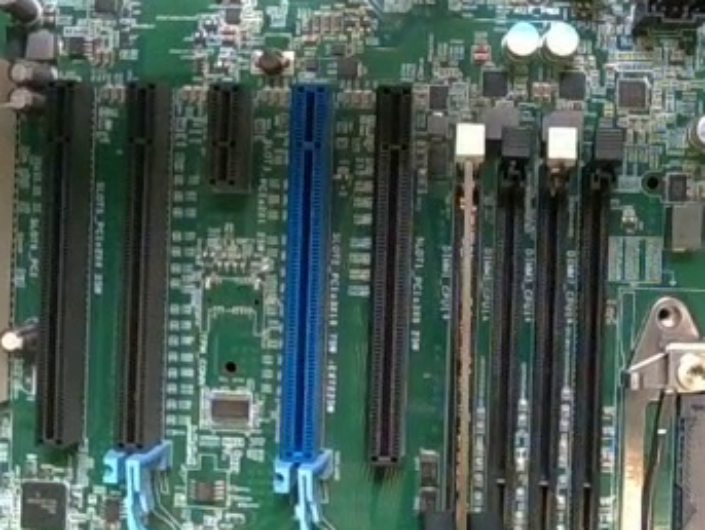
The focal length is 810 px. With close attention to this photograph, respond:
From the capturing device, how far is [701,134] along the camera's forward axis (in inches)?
7.26

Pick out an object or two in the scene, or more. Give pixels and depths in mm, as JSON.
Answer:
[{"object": "ram", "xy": [465, 325], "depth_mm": 196}, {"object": "white clip", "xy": [469, 138], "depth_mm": 180}]

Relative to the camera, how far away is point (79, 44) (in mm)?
208

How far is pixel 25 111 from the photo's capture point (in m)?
0.205

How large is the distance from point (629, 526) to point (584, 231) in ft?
0.240

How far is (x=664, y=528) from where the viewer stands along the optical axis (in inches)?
7.66

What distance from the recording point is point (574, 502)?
0.195m

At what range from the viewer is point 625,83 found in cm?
19.3

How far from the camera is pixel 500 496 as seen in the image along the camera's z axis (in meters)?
0.198

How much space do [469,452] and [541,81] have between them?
0.093 metres

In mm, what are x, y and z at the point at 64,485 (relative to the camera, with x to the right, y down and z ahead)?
(-73, 56, 212)

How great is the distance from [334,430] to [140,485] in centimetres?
4.8

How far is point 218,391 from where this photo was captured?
0.680ft

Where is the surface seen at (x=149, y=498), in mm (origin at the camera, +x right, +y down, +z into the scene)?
(-50, 57, 204)
